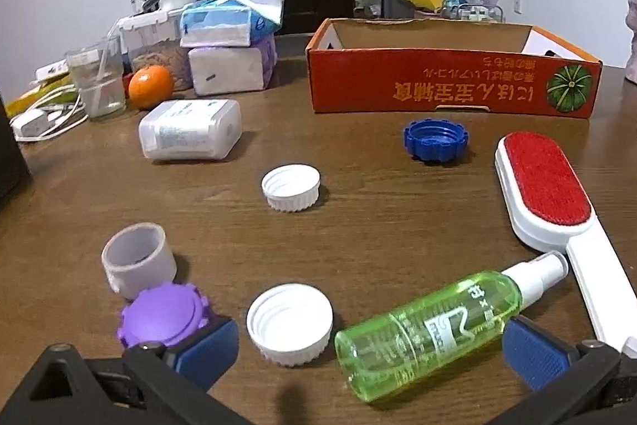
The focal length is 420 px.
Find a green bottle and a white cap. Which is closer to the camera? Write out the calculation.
Green bottle: pixel (400, 347), depth ≈ 16.0 cm
White cap: pixel (289, 322), depth ≈ 18.8 cm
Comparison: 16.0 < 18.8
Answer: green bottle
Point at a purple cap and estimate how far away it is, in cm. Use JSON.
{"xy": [169, 312], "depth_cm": 18.7}
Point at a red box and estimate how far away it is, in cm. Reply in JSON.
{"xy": [363, 64], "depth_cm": 40.3}
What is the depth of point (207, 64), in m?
0.483
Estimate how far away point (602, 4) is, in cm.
106.3
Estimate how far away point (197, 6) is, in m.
0.454
